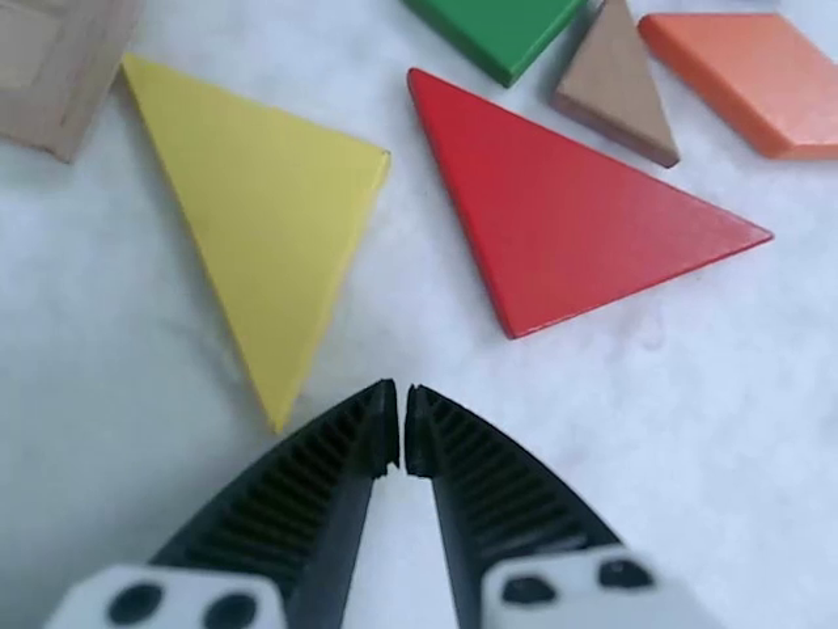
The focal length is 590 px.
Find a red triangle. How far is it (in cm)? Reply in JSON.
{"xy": [571, 229], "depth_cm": 13.5}
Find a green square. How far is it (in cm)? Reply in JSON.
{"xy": [502, 33], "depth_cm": 13.7}
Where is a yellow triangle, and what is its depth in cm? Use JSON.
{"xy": [275, 189], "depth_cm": 13.1}
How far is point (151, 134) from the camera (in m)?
0.132
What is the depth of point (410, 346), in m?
0.137
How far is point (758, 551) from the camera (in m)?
0.137
